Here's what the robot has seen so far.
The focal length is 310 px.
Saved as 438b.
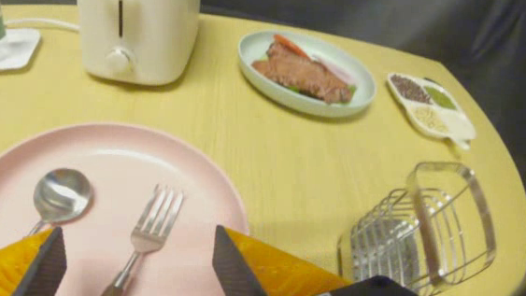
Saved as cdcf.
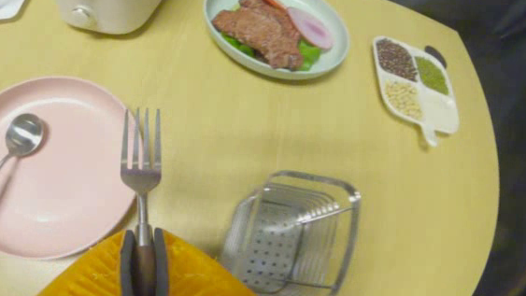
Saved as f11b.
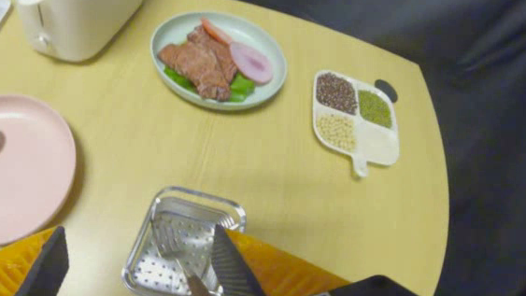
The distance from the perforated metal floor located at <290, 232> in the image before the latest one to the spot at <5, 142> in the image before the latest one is 31.1 cm.
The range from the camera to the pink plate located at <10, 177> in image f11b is 25.8 cm.
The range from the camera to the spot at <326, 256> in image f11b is 35.1 cm.
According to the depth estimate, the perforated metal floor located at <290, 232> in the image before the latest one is 29.1 cm from the camera.
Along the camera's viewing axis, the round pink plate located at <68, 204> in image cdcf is 24.3 cm out.
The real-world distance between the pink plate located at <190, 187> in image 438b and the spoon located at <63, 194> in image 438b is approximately 10.1 cm.
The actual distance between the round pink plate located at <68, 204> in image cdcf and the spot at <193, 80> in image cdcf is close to 21.0 cm.
